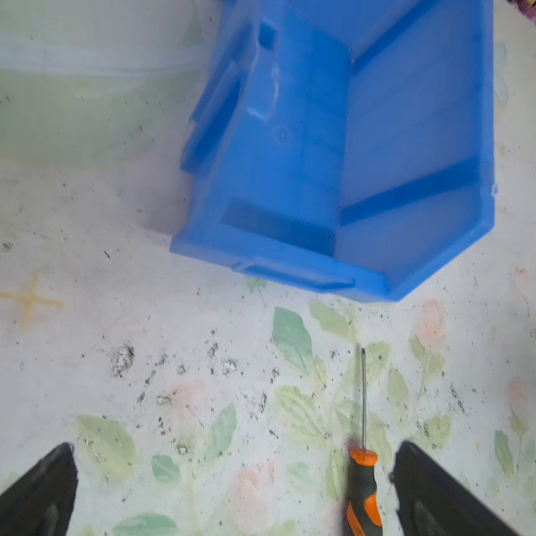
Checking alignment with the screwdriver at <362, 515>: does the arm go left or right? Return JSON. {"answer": "right"}
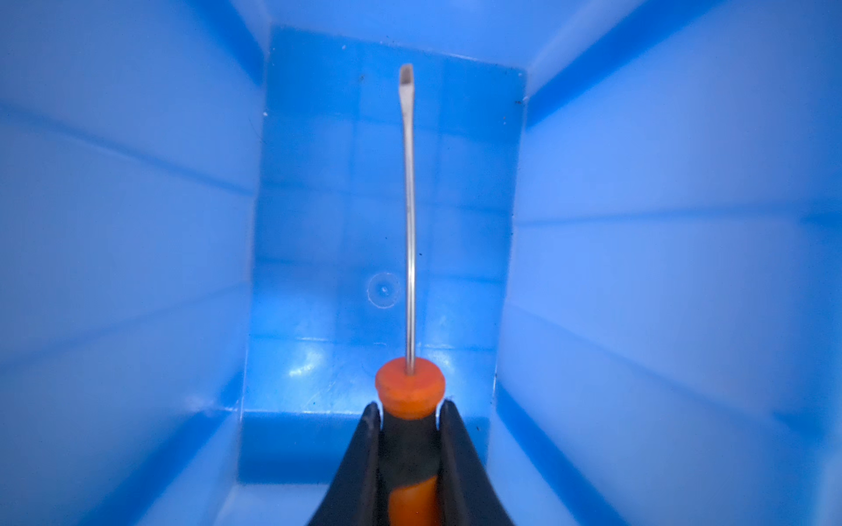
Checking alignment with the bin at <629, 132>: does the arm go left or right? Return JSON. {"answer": "right"}
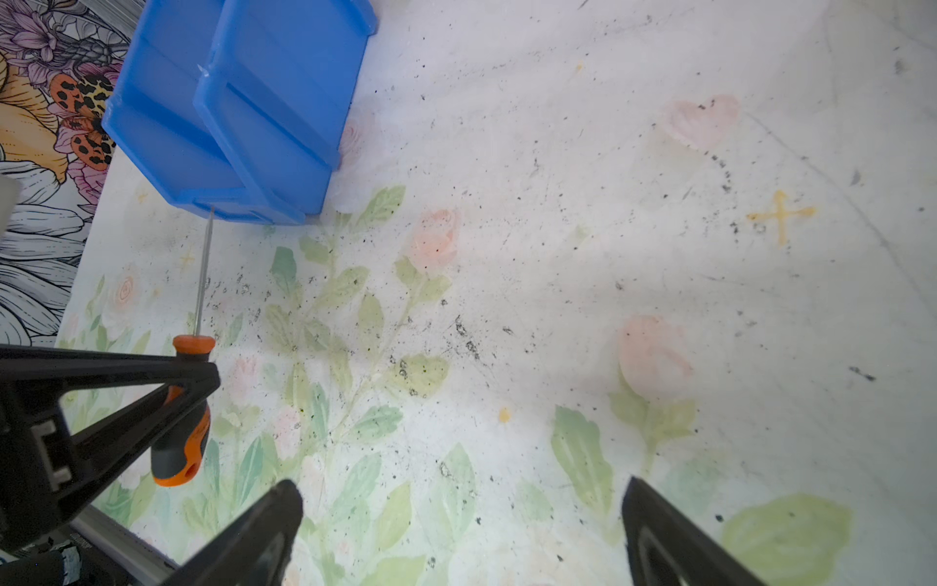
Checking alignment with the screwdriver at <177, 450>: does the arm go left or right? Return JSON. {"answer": "left"}
